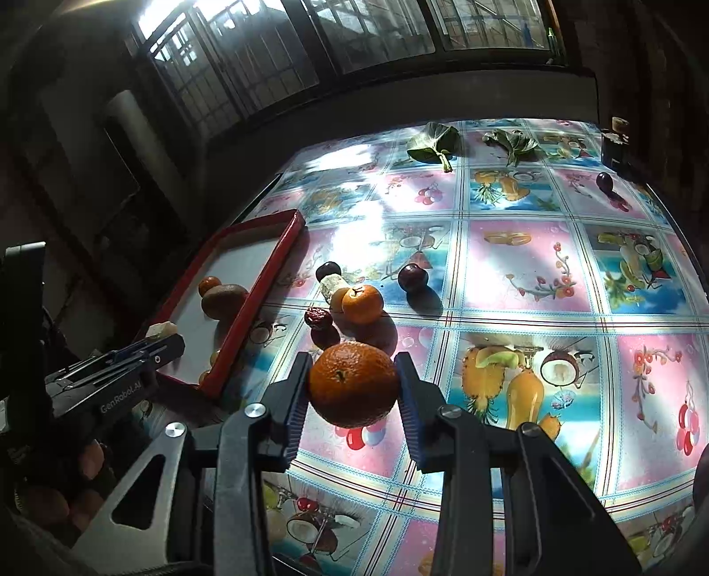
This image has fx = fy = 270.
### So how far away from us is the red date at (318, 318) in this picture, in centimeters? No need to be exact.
24

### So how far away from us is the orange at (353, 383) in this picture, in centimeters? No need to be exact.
10

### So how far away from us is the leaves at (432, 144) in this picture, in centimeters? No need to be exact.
45

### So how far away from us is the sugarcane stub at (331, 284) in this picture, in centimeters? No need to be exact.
26

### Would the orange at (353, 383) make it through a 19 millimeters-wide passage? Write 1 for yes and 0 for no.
0

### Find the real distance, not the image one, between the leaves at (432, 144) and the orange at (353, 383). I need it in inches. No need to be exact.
20

